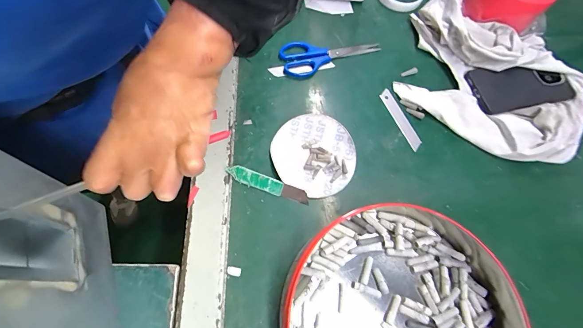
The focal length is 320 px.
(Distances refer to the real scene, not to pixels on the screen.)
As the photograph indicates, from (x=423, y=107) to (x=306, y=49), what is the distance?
8.02 inches

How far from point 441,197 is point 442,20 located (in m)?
0.29

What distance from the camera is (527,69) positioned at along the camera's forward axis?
1.698 feet

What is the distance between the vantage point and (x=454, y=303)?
1.278 ft

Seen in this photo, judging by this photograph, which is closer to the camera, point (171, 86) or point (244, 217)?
point (171, 86)

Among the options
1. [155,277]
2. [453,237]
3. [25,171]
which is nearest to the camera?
[25,171]

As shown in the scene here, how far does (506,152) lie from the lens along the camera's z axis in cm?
46.4

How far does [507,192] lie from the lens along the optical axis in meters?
0.46

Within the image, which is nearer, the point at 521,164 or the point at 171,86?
the point at 171,86

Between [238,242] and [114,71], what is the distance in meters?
0.25

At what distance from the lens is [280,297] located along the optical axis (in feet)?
1.21

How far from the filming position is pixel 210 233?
1.255 ft

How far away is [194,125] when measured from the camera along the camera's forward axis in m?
0.23

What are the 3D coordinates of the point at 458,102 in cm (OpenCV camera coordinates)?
(25.5, -9.6, 49.6)

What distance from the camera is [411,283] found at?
398 mm

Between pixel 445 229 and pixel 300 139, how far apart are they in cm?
22.2

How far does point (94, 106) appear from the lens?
366 mm

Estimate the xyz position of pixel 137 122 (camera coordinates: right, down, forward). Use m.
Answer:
(-0.109, -0.029, 0.217)

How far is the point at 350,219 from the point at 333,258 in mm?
54

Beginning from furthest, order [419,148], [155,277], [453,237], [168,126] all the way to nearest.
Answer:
[419,148] > [453,237] > [155,277] > [168,126]

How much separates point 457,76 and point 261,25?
39.2 centimetres

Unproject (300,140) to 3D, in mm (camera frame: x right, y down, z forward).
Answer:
(12, -35, 452)

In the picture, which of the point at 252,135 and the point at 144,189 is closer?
the point at 144,189
